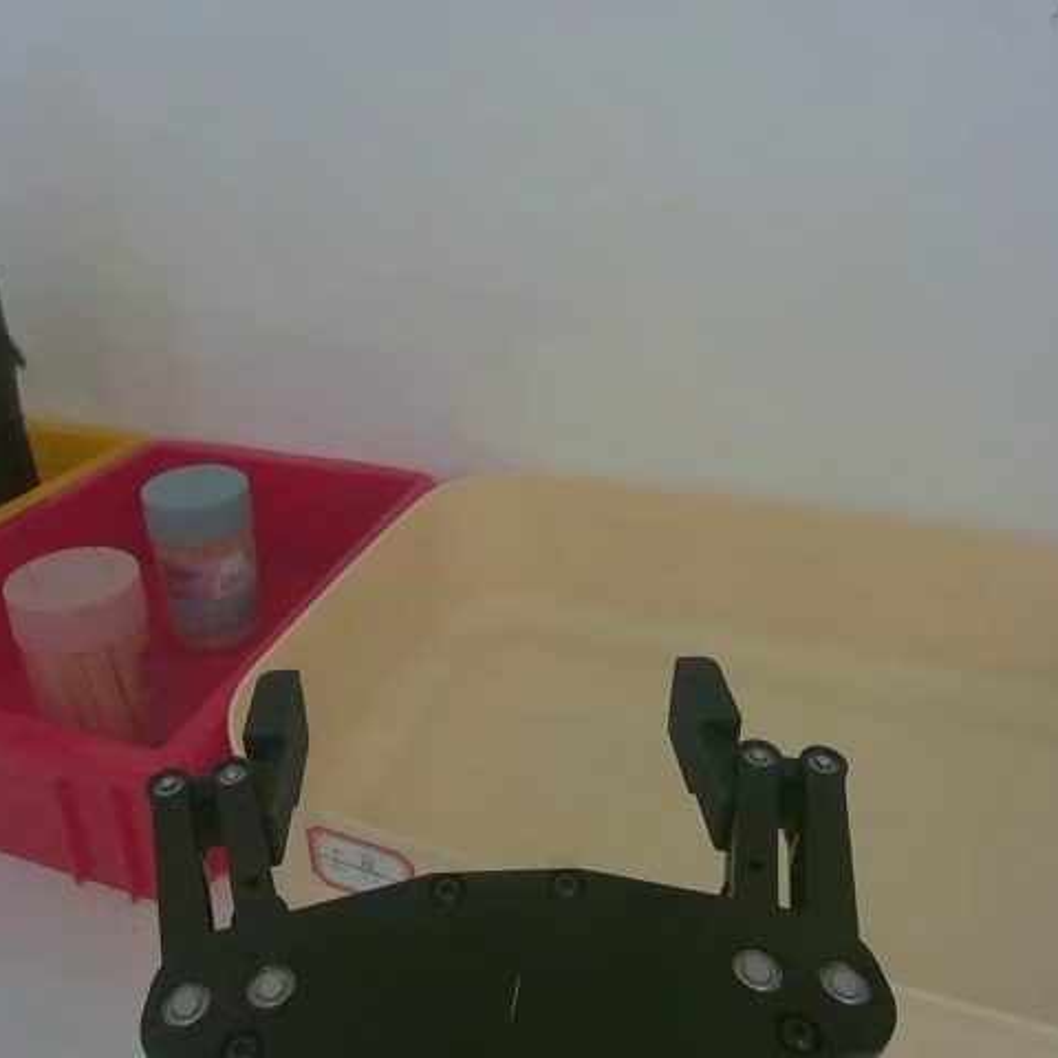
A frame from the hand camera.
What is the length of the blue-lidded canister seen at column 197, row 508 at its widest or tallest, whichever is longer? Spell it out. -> Nine centimetres.
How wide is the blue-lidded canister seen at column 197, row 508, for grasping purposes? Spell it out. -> Four centimetres.
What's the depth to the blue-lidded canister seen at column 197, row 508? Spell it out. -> Thirty-nine centimetres.
